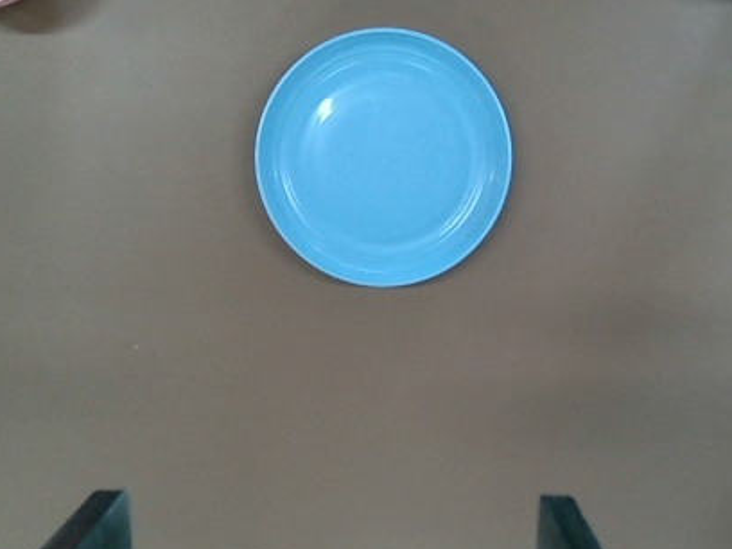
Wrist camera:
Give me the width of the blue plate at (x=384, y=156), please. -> 199 mm
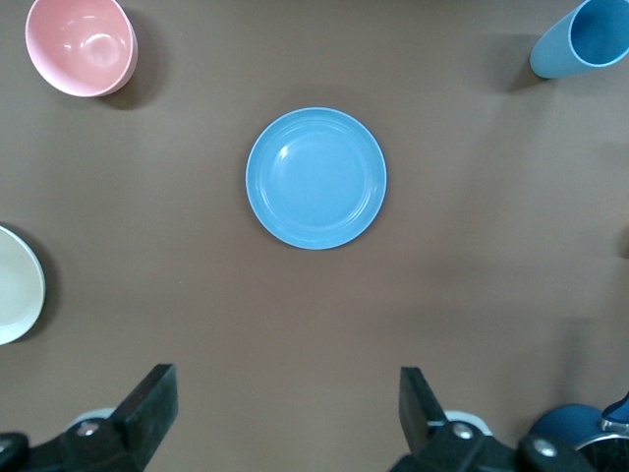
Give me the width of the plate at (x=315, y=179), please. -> 200 mm
